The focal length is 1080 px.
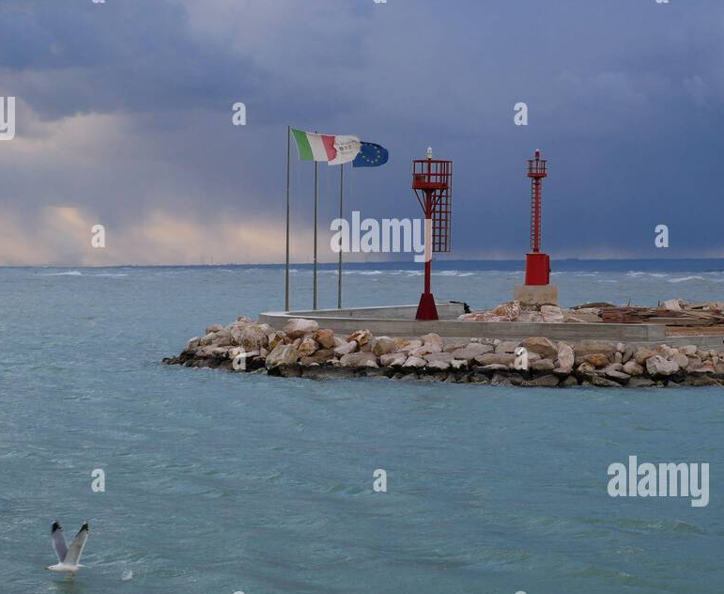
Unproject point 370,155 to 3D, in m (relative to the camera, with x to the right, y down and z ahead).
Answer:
(0.29, -4.76, 36.15)

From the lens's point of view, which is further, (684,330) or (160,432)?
(684,330)

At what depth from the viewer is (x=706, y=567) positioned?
11.9m

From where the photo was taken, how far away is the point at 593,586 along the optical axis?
11.3m

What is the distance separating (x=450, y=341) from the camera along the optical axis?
31.5 meters

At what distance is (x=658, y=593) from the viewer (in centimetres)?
1099

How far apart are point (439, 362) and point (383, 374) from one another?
1699 mm

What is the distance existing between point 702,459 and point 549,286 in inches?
882

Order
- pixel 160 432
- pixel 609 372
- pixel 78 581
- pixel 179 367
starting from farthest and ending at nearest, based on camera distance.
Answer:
pixel 179 367 → pixel 609 372 → pixel 160 432 → pixel 78 581

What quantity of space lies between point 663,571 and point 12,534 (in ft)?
26.2

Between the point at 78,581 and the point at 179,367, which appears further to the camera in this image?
the point at 179,367

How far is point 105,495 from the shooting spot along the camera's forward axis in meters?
16.2

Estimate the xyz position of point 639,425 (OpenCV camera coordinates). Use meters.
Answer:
(5.96, 2.75, 23.00)

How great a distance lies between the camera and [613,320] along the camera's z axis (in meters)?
36.8

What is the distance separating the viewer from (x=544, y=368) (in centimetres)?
2924

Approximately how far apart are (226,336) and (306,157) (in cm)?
676

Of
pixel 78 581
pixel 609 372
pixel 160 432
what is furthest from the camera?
pixel 609 372

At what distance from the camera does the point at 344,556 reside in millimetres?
12450

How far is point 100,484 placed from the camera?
17.0 metres

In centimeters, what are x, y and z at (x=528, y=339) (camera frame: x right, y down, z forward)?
(468, 120, 3016)

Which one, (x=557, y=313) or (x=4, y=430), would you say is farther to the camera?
(x=557, y=313)

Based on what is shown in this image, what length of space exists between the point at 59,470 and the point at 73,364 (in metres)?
20.3

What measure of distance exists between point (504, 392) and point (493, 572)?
16.3 meters
